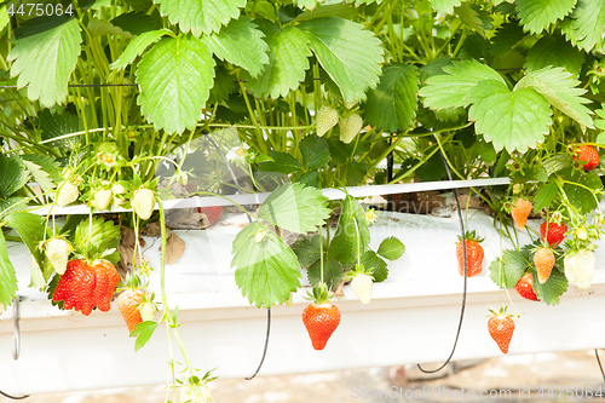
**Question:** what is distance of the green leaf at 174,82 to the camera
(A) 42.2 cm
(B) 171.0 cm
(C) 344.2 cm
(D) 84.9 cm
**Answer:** (A) 42.2 cm

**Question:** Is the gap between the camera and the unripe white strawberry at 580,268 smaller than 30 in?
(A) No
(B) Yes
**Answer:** (B) Yes

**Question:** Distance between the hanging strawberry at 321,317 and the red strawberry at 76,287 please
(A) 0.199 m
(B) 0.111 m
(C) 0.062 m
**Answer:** (A) 0.199 m

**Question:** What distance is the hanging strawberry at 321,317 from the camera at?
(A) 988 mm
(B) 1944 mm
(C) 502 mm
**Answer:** (C) 502 mm

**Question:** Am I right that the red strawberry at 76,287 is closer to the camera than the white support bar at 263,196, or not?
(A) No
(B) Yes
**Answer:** (B) Yes

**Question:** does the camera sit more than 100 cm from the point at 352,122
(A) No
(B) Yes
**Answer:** (A) No

